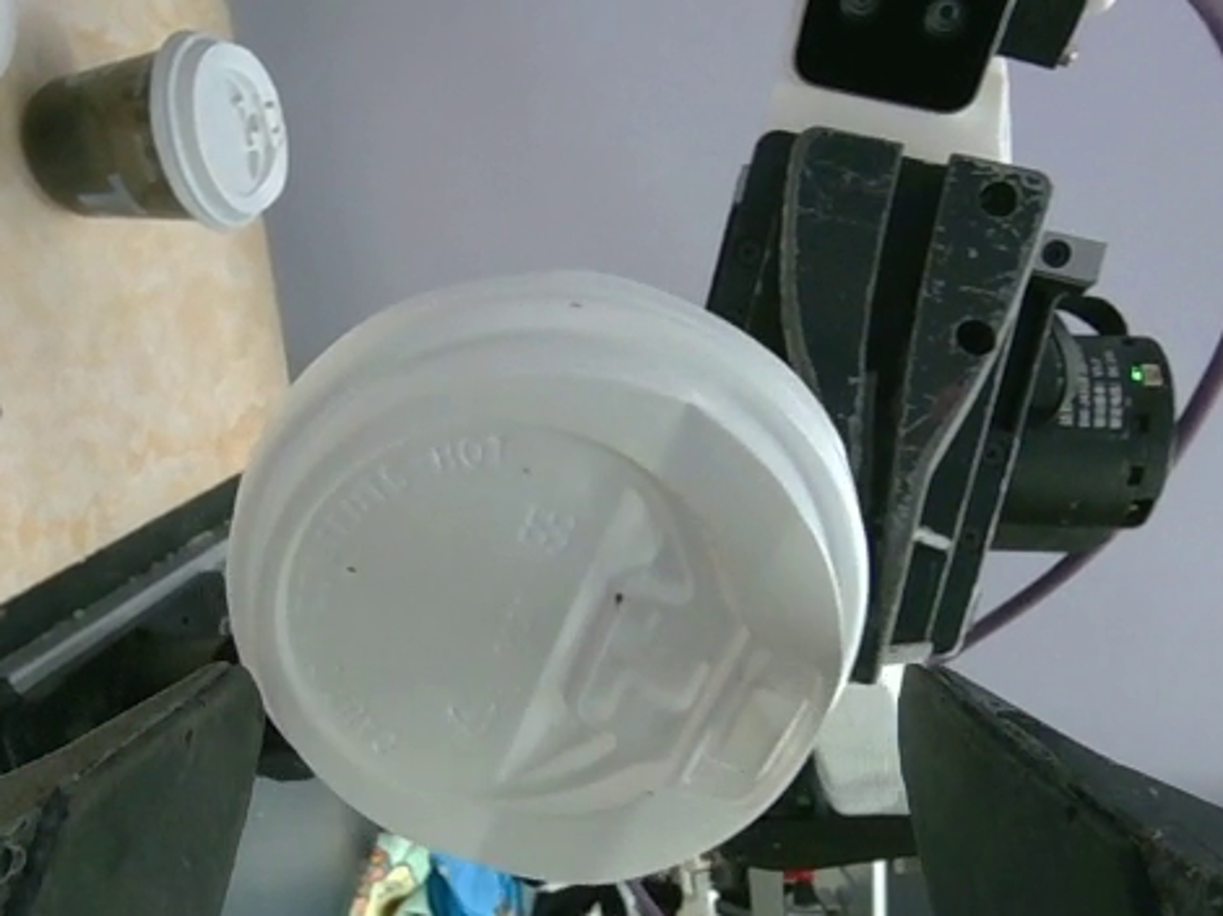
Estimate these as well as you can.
Tell me how wide the white sip lid at (550,568) is. Reply in plain English.
Answer:
Around 8.0 cm across.
Next, the distance between the white sip lid at (550,568) and the cup at (152,131). Reply in plain English.
Answer:
44.6 cm
So how long's the cup at (152,131)? Reply in plain English.
Answer:
Probably 12.0 cm.
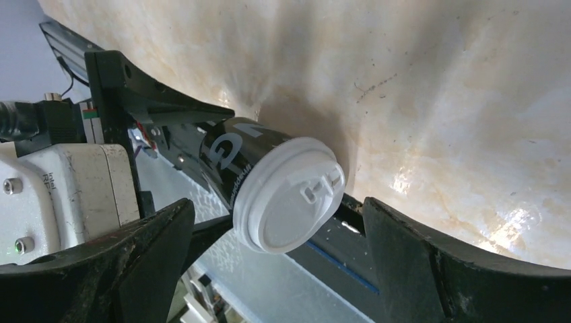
Tell me how wide the white lid at (290,194) is. Reply in plain English.
Answer:
Around 8.4 cm across.
